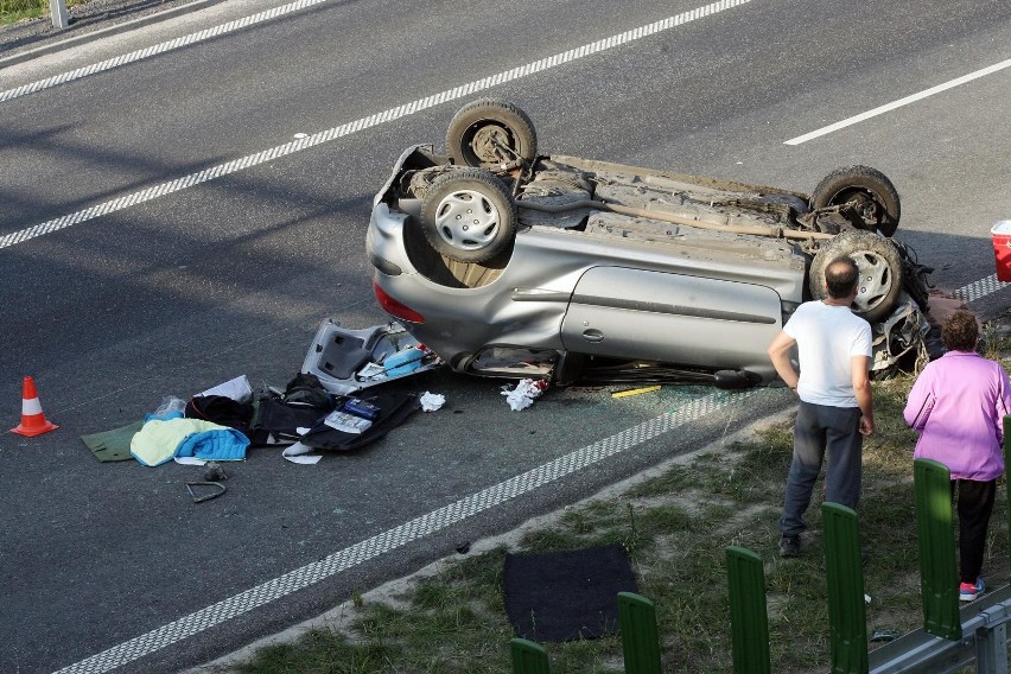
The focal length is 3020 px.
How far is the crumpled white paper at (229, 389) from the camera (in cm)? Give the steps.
Edge pixels: (199, 395), (246, 376)
Physical span ≈ 32.5 cm
Span in pixels = √((246 − 199)² + (395 − 376)²) = 51 px
Distance from the camera = focal length × physical span / span in pixels = 3020 × 32.5 / 51 = 1924.5 cm
